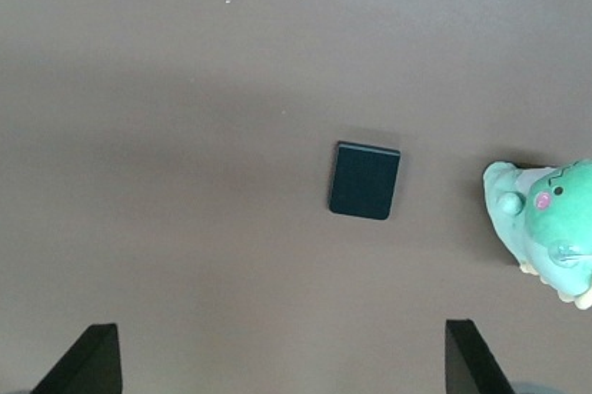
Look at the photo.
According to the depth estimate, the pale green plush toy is 19 inches from the camera.
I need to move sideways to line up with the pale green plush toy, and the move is 9 inches right.
